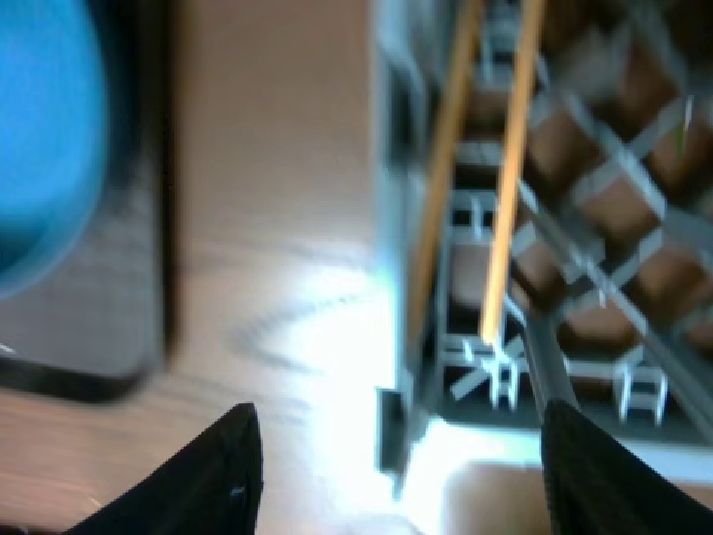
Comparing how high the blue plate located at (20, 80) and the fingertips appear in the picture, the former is higher.
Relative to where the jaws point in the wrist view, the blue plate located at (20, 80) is 5.6 cm up.
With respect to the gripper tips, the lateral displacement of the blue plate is 19.7 cm to the left.
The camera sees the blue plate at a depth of 24.4 cm.
